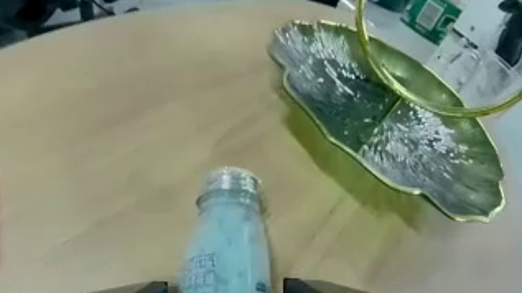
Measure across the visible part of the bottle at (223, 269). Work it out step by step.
True size ≈ 3.7 cm
Endpoints: (181, 269), (272, 269)
Size in pixels = 272 - 181 = 91 px
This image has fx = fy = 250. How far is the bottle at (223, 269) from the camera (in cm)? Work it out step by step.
Distance = focal length * true size / size in pixels = 250 * 3.7 / 91 = 10.2 cm
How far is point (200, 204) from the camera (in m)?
0.115
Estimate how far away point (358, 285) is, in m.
0.121
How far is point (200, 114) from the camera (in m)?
0.177
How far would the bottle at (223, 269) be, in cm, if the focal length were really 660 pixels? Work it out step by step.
Distance = focal length * true size / size in pixels = 660 * 3.7 / 91 = 26.8 cm
